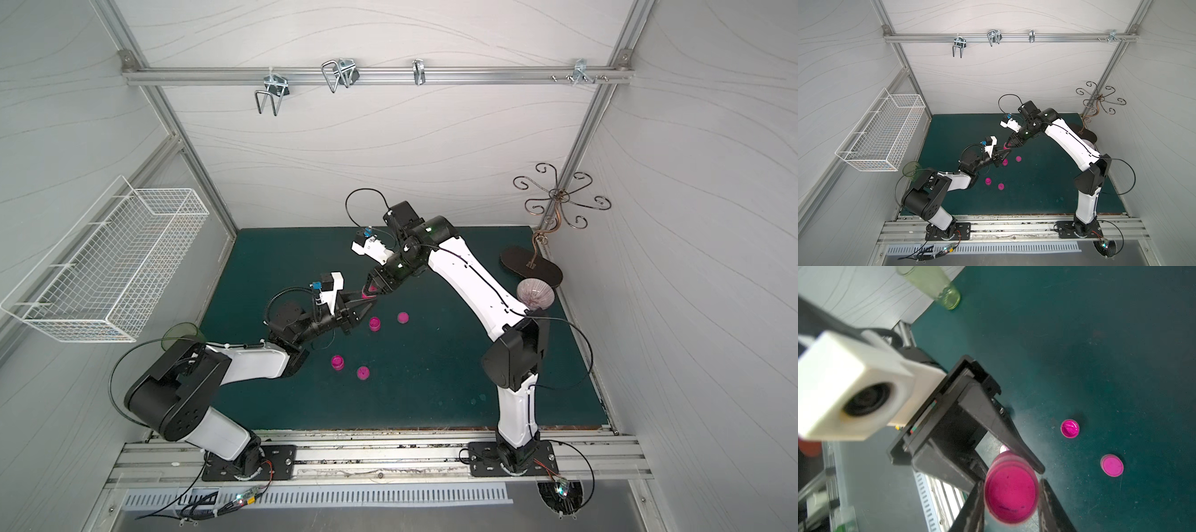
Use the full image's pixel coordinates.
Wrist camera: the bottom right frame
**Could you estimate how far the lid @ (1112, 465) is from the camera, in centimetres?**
27.5 centimetres

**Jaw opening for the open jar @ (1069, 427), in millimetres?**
34 millimetres

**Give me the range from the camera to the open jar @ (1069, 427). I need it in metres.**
0.296 metres

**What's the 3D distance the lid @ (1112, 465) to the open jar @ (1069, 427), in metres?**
0.091 metres

